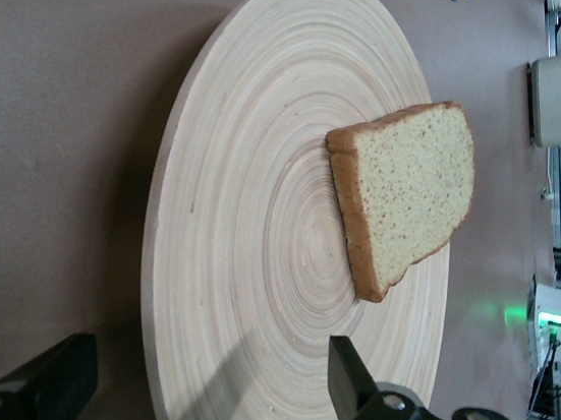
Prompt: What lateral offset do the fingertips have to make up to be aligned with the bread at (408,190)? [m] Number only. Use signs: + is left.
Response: -0.125

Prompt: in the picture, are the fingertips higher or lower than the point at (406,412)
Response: higher

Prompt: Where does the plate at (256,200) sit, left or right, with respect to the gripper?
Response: right

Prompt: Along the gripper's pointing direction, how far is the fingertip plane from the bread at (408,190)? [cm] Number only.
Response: 10.7

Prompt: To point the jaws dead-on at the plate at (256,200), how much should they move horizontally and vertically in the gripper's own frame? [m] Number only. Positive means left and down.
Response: (-0.019, -0.057)

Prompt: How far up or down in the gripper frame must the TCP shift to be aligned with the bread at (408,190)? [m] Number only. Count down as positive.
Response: -0.056

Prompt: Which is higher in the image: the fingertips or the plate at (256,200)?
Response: the plate at (256,200)

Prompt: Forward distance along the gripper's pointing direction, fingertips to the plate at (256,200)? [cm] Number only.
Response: 2.7

